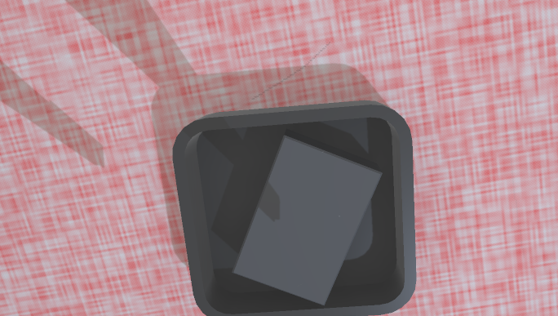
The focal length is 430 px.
Input: Are the camera and the box at (307,217) separated by more than 100 millimetres?
Output: yes
Input: Distance, the spot at (302,269) to the box at (307,217)? Spell it out.
Output: twenty-six millimetres
Input: Checking: how far is the tray at (236,185) from my camera right now? Spell it out.
Output: two hundred eighteen millimetres
Input: Along the viewing direction, how far away is the spot at (382,301)? Spell it out.
Output: two hundred six millimetres
Input: How far does the camera sit from the spot at (497,174)? Spell it out.
Output: two hundred nine millimetres
Input: Checking: how far is the spot at (52,176) from my camera right now? Spell it out.
Output: two hundred twenty-seven millimetres
Input: Is distance camera to the spot at (267,186) smaller than 310 millimetres?
Output: yes
Input: Please report the distance between the lens and the spot at (302,269). Spell it out.
Output: two hundred two millimetres
